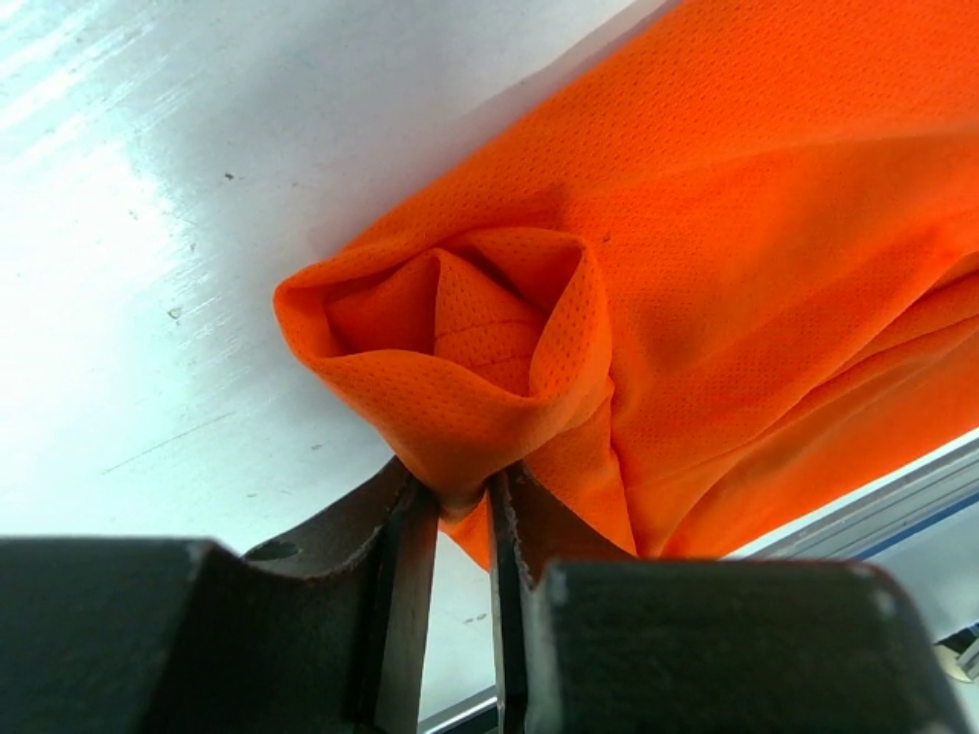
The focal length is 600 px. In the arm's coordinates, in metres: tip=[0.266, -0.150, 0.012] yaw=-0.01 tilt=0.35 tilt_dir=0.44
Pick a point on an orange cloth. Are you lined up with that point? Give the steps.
Orange cloth: at (692, 294)
Where the gripper would land: (463, 442)
Error right in the image ~ 0.055 m
Error up in the image ~ 0.035 m
Image right, in the arm's axes = (cos(yaw), sin(yaw)) = (cos(-0.01), sin(-0.01)) = (1.000, -0.010)
Image up, in the arm's axes = (-sin(yaw), cos(yaw)) = (0.010, 1.000)
Move = error right * image right + error up * image up = 0.055 * (1.000, -0.010) + 0.035 * (0.010, 1.000) = (0.055, 0.034) m
New position = tip + move = (0.266, -0.150) + (0.055, 0.034) = (0.321, -0.116) m
Distance to move = sqrt(0.055**2 + 0.034**2) = 0.065 m
Lined up (within 0.02 m)? 0.065 >= 0.02, so no
